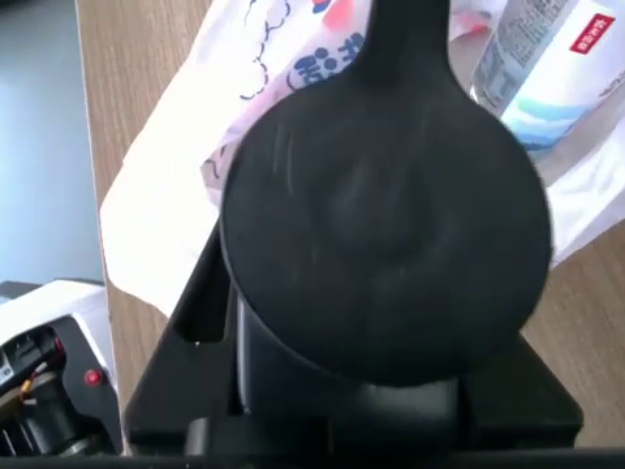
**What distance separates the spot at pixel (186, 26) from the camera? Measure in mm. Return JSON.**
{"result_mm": 340}

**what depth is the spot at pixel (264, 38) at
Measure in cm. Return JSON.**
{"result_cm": 26}

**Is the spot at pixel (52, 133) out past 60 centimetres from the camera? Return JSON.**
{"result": true}

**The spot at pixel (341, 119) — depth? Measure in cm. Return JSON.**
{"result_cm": 6}

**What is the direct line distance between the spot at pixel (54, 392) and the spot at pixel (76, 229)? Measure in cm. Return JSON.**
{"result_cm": 46}

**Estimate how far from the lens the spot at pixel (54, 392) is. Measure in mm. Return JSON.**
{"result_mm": 752}

